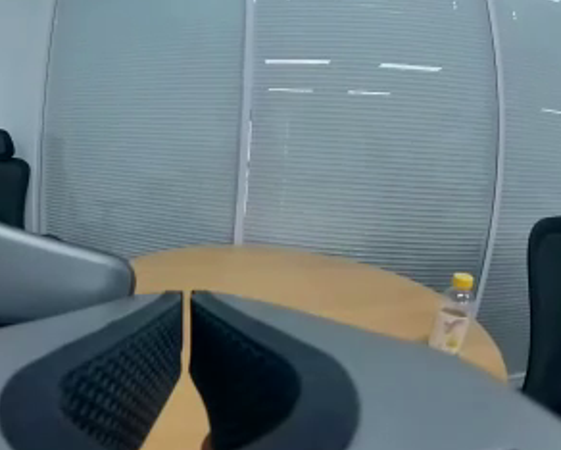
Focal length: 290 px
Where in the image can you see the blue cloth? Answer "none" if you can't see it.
none

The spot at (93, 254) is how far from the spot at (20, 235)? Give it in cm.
2.3 centimeters

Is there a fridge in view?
nope

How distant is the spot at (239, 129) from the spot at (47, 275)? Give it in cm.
114.1 centimeters

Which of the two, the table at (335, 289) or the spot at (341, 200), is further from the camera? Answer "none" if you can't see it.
the spot at (341, 200)

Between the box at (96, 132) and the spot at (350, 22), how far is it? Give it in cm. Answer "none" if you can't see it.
none

